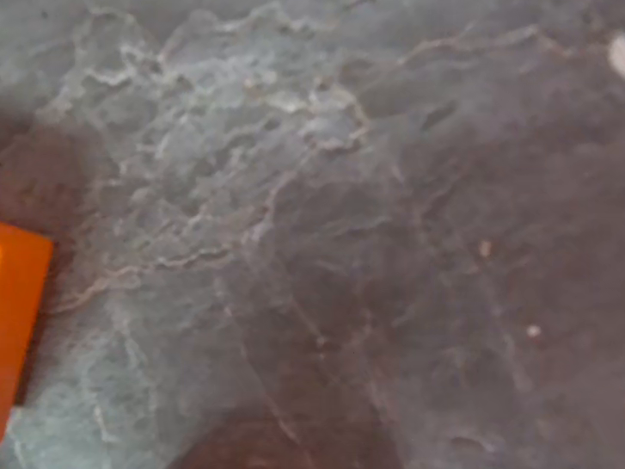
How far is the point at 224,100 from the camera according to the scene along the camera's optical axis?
0.091m

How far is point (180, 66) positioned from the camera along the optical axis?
9.0 centimetres

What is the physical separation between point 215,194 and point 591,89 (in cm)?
5.8

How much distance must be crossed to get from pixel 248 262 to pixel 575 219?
50 millimetres

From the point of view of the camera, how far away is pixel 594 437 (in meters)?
0.097

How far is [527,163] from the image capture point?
95mm

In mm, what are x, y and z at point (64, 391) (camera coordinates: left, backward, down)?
(41, -89, 24)

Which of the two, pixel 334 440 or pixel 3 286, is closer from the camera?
pixel 3 286

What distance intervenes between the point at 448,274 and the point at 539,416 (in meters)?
0.026

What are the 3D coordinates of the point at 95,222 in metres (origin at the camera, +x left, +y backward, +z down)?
(0.035, -0.089, -0.002)

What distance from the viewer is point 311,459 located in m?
0.093

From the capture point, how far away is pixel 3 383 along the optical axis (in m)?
0.079

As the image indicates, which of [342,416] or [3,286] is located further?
[342,416]

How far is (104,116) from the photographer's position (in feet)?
0.292

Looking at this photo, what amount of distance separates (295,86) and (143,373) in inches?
1.92

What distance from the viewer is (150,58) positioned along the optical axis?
3.53 inches

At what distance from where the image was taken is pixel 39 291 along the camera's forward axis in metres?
0.084

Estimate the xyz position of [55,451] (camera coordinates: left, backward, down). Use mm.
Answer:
(43, -89, 34)

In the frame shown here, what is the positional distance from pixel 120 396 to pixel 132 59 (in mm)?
50

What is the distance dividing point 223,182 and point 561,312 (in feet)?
0.183
